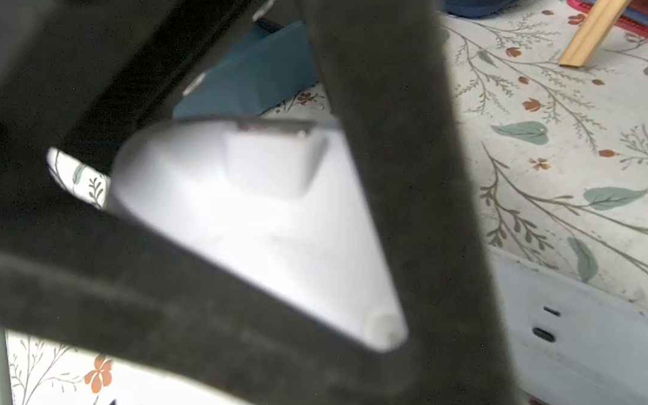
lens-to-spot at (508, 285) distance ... 20.5 cm.
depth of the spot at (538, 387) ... 18.6 cm.
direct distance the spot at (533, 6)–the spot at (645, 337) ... 26.6 cm.
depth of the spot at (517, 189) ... 26.0 cm.
